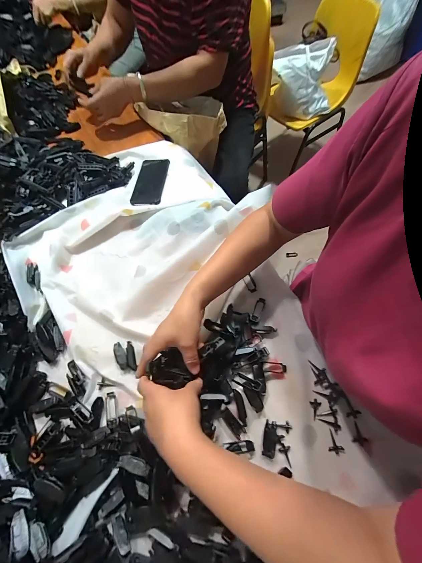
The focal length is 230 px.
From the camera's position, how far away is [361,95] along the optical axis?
57.39 inches

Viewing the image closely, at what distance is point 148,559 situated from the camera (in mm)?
317

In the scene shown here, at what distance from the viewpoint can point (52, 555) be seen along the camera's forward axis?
1.013 feet

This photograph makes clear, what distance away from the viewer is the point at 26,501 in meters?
0.327

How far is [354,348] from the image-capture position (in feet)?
0.821

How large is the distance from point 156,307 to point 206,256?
0.146 m

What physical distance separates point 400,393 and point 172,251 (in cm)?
41.6

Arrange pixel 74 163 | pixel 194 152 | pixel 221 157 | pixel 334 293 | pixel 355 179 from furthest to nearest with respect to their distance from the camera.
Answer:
pixel 221 157
pixel 194 152
pixel 74 163
pixel 334 293
pixel 355 179

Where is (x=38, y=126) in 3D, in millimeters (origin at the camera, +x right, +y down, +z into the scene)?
(-510, -459, 683)

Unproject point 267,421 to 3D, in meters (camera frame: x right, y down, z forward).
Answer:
(0.091, 0.226, 0.373)

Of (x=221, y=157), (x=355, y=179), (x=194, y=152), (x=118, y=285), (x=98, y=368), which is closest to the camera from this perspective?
(x=355, y=179)

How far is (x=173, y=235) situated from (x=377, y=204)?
377 mm

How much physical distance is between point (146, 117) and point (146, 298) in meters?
0.534

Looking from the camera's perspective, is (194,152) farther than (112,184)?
Yes

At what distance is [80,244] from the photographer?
1.752 ft

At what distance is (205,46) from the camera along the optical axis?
576mm

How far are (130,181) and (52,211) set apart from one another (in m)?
0.204

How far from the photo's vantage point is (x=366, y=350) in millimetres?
240

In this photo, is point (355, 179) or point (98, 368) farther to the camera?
point (98, 368)

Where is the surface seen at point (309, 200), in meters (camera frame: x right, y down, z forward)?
(0.125, -0.103, 0.292)

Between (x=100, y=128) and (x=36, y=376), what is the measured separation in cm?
67.7

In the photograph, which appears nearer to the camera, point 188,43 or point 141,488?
point 141,488

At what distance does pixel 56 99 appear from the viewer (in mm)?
759
